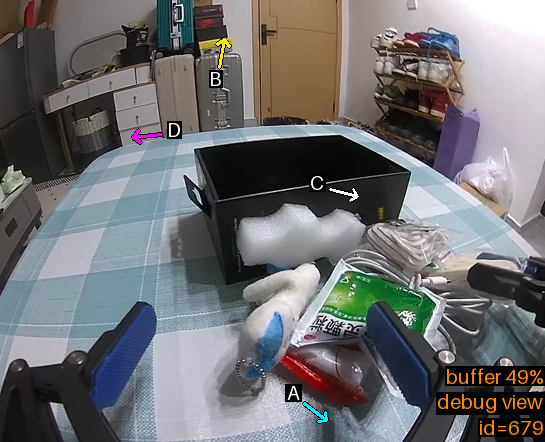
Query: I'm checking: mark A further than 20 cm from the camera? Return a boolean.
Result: false
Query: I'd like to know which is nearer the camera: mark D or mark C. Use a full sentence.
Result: Of mark D and mark C, the lower depth value goes to mark C.
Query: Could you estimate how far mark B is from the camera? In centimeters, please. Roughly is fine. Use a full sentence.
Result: The depth of mark B is 154 cm.
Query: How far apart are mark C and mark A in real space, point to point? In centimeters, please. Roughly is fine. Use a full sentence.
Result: Mark C and mark A are 16 cm apart.
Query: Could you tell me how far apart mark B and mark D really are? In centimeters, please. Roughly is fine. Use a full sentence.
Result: Mark B and mark D are 105 cm apart.
